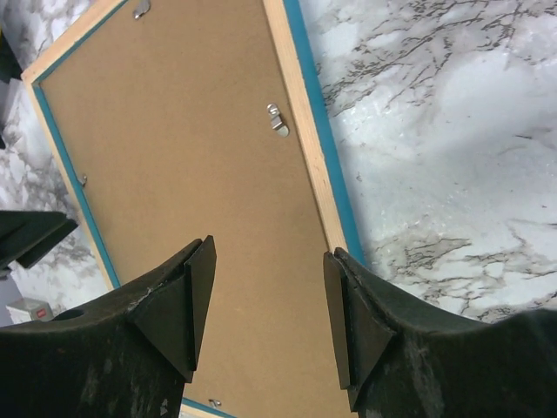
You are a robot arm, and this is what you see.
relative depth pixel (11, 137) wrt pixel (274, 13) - 27.9 cm
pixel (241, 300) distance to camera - 30.6 cm
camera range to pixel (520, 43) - 16.1 cm
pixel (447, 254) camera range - 21.0 cm
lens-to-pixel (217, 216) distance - 28.8 cm
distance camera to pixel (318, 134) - 21.1 cm
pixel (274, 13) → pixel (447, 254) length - 18.0 cm
